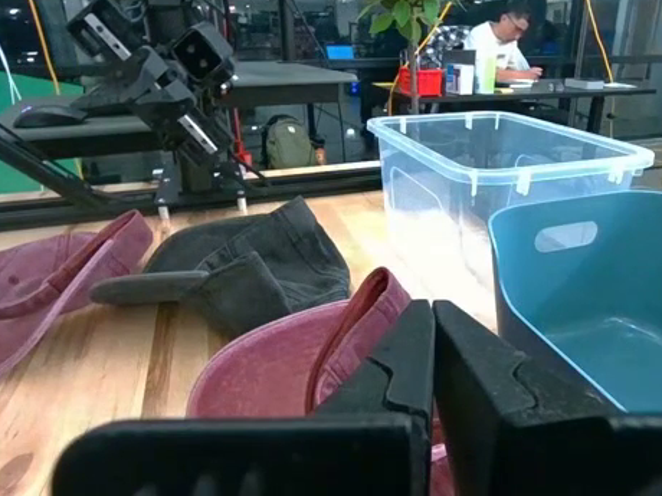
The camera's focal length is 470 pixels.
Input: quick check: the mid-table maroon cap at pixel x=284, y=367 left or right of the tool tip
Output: left
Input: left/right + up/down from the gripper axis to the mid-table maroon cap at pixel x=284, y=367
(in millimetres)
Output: 86 to the left, then 138 down
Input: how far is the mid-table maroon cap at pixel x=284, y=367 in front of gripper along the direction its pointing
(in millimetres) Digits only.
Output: 172
